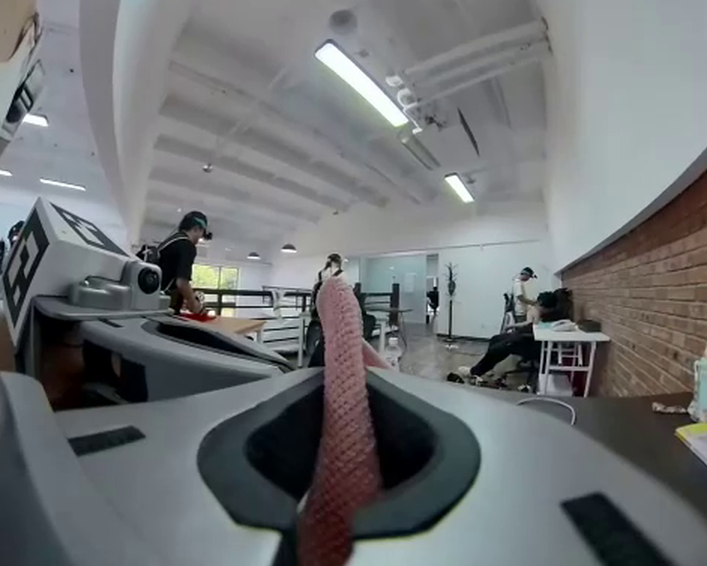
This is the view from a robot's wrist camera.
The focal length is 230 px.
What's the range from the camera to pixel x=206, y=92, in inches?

77.8 inches

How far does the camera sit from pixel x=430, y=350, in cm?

437.0 centimetres

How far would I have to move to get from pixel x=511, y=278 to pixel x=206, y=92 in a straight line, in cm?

623.7 centimetres

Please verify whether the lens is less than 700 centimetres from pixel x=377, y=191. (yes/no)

yes

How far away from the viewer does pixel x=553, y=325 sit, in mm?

1874 millimetres

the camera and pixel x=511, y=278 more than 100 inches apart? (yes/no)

yes

